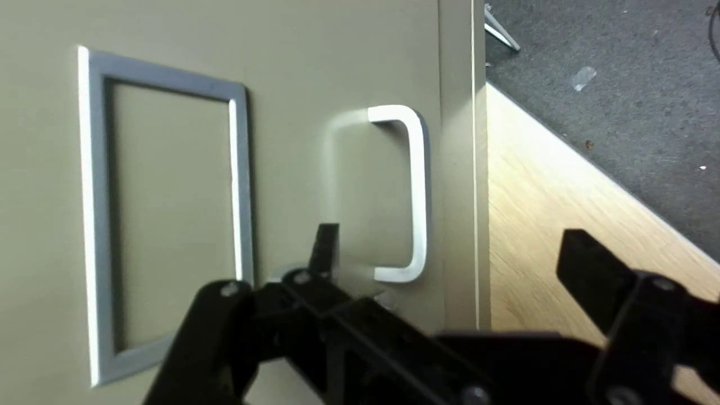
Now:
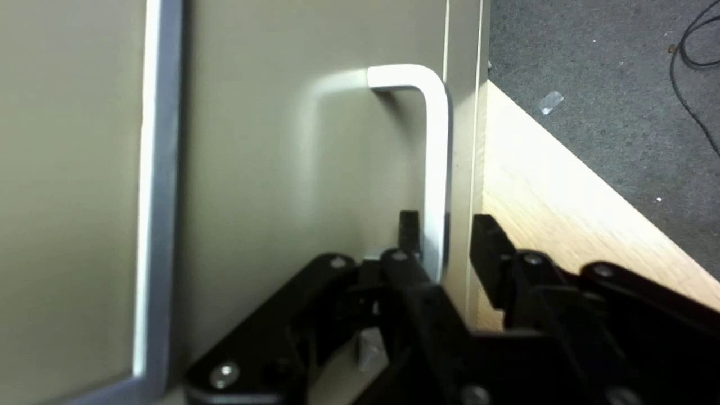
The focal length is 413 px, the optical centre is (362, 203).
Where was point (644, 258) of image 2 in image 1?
[630, 232]
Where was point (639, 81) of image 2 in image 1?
[676, 48]
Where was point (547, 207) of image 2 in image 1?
[544, 192]
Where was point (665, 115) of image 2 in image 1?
[705, 81]
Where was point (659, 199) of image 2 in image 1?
[703, 167]
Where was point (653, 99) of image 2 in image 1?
[691, 66]
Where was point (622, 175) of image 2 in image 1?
[662, 146]
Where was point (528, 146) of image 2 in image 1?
[525, 140]
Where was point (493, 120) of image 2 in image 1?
[494, 119]
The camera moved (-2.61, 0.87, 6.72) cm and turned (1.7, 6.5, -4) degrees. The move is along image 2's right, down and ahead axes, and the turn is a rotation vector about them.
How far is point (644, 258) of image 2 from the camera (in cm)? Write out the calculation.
In image 1: (630, 232)
Lens distortion: small
With the camera's turn undone = (630, 232) rotated by (-1.7, -6.5, 4) degrees = (566, 258)
Shift in x = 566 − 644 = -78 px
Pixels from centre = 566 − 362 = 204 px
Depth = (focal length × move right − pixels from centre × move ahead) / shift = (413 × (-2.61) − 204 × 6.72) / (-78) = (-1077.93 − 1370.88) / (-78) = -2448.81 / (-78) = 31.4 cm
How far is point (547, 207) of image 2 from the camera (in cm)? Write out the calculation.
In image 1: (544, 192)
Lens distortion: small
With the camera's turn undone = (544, 192) rotated by (-1.7, -6.5, 4) degrees = (490, 215)
Shift in x = 490 − 547 = -57 px
Pixels from centre = 490 − 362 = 128 px
Depth = (focal length × move right − pixels from centre × move ahead) / shift = (413 × (-2.61) − 128 × 6.72) / (-57) = (-1077.93 − 860.16) / (-57) = -1938.09 / (-57) = 34.0 cm
